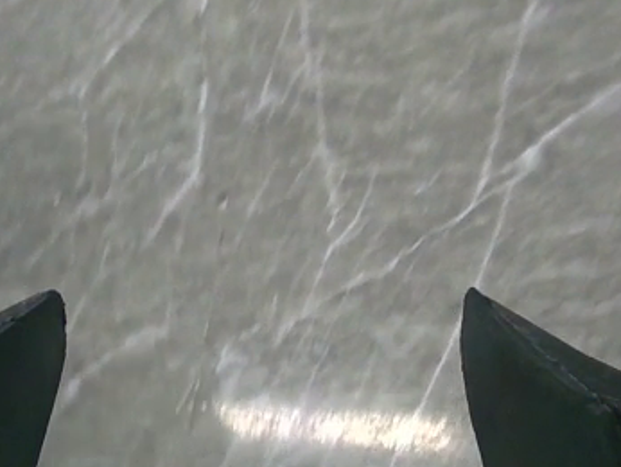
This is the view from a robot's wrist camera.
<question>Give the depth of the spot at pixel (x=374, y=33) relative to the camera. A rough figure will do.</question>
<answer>Approx. 0.57 metres.</answer>
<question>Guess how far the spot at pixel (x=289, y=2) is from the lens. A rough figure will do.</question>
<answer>Approx. 0.62 metres.</answer>
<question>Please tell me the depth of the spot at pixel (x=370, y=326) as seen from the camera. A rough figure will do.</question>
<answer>Approx. 0.48 metres.</answer>
